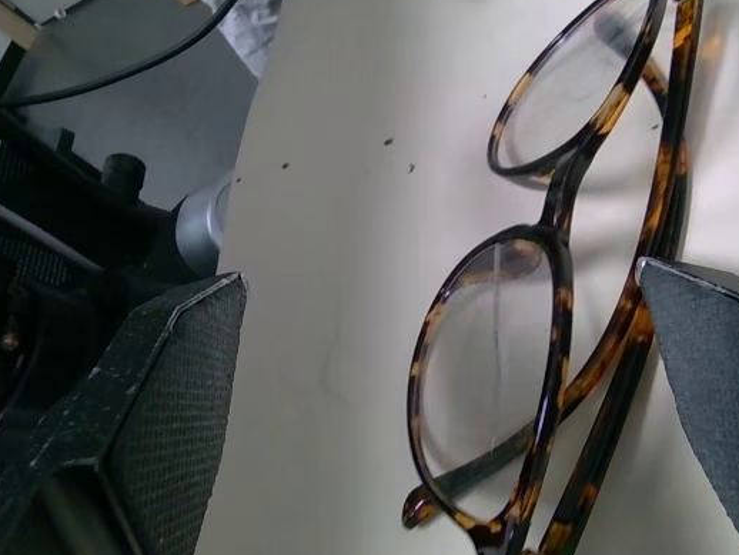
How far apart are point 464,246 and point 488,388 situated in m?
0.035

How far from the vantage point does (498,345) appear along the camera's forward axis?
0.393 ft

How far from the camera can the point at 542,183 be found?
0.407ft

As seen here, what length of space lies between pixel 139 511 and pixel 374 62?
152 mm

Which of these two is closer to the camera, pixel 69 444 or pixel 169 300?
pixel 69 444

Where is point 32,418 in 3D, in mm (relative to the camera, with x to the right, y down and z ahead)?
(-140, 59, 238)

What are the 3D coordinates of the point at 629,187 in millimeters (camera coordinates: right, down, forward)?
(56, -19, 117)

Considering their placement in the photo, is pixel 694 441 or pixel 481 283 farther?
pixel 481 283

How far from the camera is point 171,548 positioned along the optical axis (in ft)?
0.225

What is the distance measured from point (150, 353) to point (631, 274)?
89 millimetres

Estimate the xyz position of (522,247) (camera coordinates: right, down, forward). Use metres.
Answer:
(0.033, -0.007, 0.120)

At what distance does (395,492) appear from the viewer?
0.120 m

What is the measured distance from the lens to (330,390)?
0.454 feet

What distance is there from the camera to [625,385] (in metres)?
0.101

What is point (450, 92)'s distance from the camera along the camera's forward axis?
15.6 centimetres

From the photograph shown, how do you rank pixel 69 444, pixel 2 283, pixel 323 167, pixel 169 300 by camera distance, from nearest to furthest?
1. pixel 69 444
2. pixel 169 300
3. pixel 323 167
4. pixel 2 283

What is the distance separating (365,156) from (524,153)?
0.160 feet

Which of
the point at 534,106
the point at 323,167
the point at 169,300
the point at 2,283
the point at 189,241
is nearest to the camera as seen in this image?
the point at 169,300

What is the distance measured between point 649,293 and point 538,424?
30 mm

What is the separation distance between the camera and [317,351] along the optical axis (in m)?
0.145

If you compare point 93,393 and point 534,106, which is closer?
point 93,393

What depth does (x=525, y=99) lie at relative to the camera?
0.462ft

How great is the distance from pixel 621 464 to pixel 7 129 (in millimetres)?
467
